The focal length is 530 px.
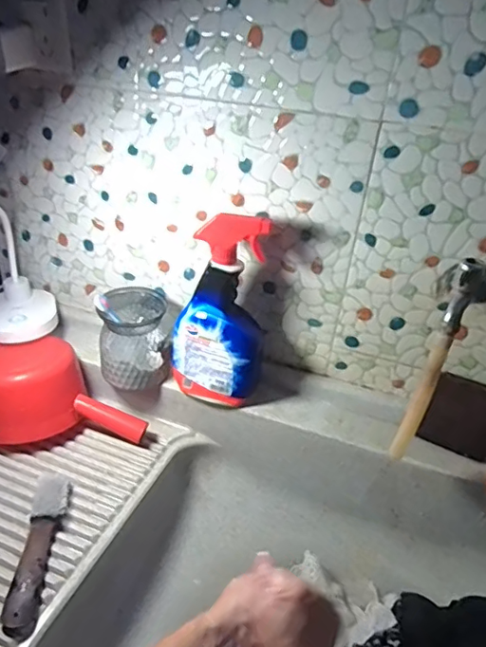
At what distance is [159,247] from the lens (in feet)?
2.562

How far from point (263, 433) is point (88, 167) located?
1.516ft

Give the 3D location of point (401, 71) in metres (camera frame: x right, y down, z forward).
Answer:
(0.159, -0.253, 0.571)

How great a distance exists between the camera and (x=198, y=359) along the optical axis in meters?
0.746

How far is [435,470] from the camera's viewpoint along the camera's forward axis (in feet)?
2.301

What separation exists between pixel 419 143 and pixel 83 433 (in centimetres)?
58.9

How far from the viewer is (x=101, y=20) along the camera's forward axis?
64.3 cm

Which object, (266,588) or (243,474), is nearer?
(266,588)

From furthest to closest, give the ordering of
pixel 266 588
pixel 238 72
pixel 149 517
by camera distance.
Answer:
pixel 149 517 > pixel 238 72 > pixel 266 588

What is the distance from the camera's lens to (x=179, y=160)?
0.703 metres

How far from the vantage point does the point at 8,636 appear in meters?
0.495

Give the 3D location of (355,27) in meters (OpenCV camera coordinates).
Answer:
(0.111, -0.295, 0.565)

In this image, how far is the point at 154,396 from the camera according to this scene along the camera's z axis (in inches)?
32.01

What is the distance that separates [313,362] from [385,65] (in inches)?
15.29

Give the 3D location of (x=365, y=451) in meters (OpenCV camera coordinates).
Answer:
(0.166, 0.175, 0.726)

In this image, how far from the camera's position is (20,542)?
60.1 centimetres

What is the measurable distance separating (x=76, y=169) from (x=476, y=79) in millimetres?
511

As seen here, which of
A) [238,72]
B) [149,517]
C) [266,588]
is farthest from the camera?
[149,517]

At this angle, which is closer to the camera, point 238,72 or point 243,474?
point 238,72

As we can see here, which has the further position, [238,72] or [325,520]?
[325,520]

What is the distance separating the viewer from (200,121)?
672mm

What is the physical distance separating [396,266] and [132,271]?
0.390 meters

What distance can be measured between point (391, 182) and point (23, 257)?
59.0cm
